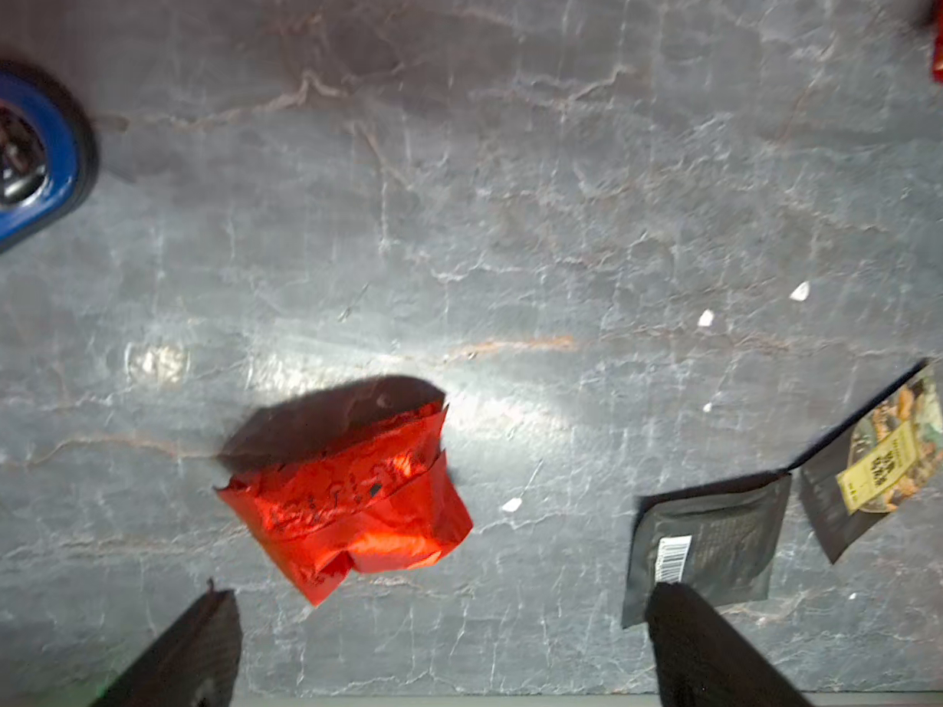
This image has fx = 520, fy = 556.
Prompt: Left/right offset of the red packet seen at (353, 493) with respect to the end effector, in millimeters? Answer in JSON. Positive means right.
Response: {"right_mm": -32}

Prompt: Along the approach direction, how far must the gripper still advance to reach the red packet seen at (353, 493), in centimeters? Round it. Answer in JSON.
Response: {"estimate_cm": 7}

